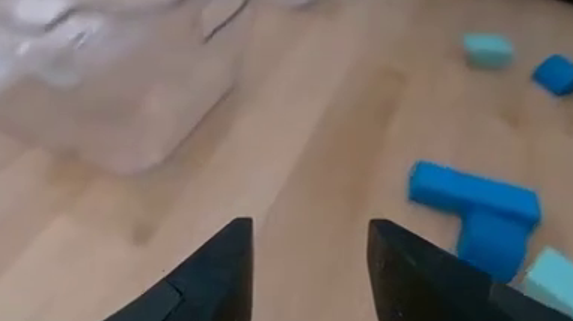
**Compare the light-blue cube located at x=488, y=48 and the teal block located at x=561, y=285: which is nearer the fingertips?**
The teal block.

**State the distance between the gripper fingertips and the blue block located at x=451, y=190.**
About 199 mm.

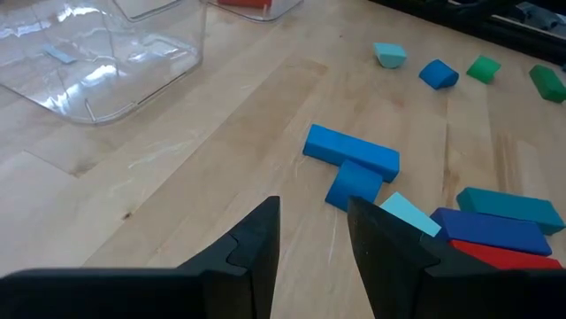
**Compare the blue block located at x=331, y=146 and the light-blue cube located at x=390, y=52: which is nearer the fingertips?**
The blue block.

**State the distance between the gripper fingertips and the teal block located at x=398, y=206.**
About 104 mm.

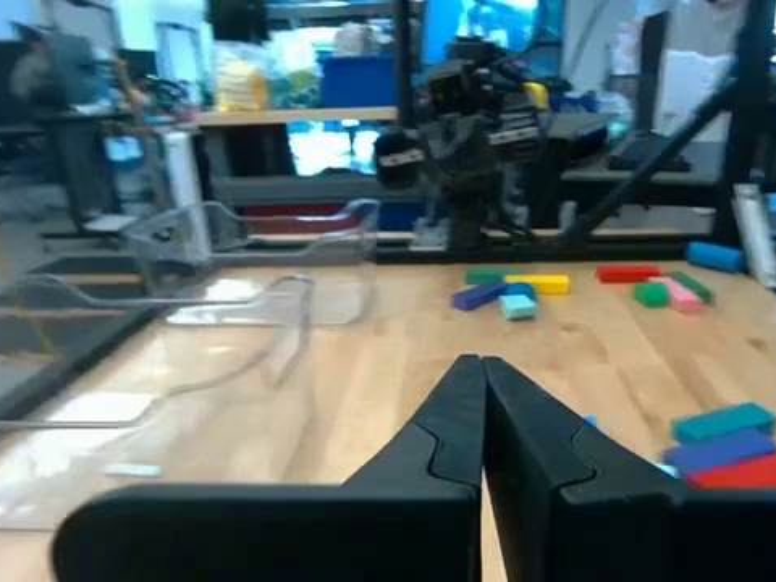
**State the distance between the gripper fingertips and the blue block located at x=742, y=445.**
About 307 mm.

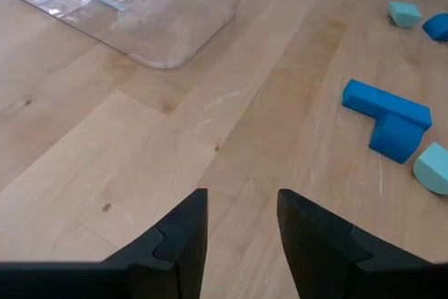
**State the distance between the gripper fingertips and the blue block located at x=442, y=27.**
About 412 mm.

